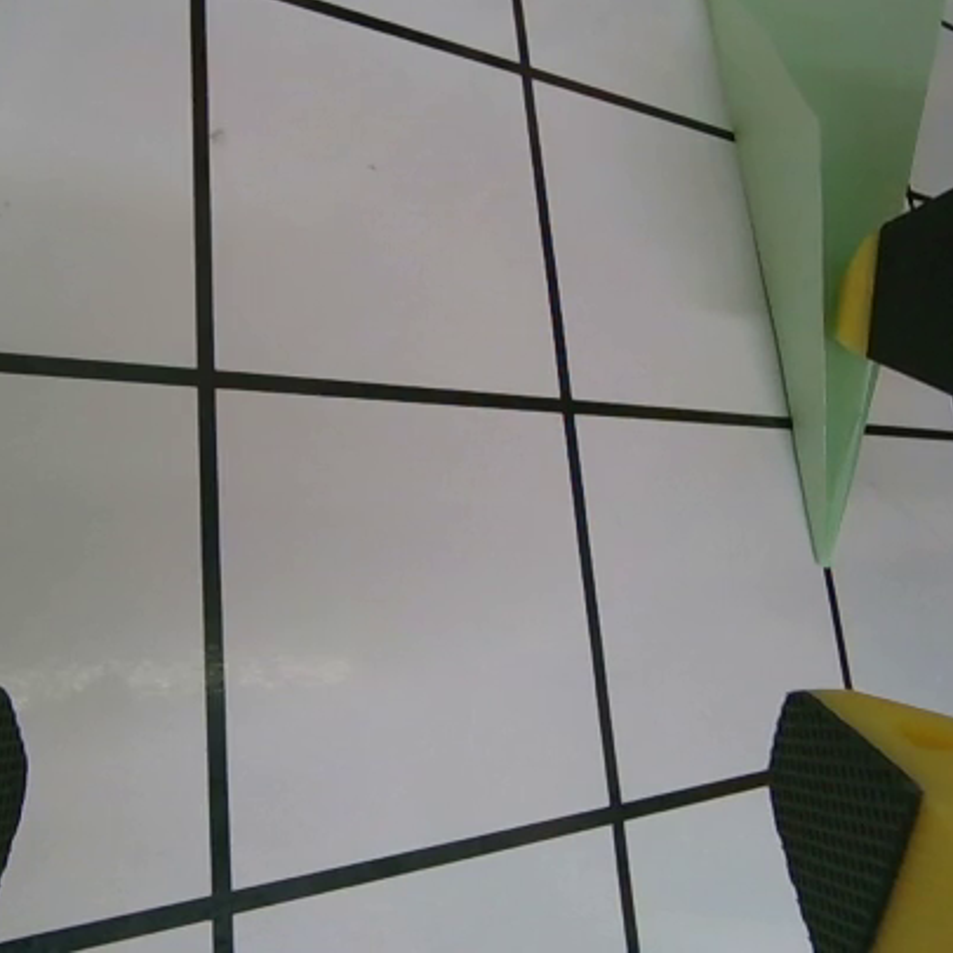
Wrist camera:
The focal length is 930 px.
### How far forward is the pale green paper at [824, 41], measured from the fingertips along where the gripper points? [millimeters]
276 millimeters

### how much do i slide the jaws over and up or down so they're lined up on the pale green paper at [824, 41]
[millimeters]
right 151 millimeters, up 39 millimeters

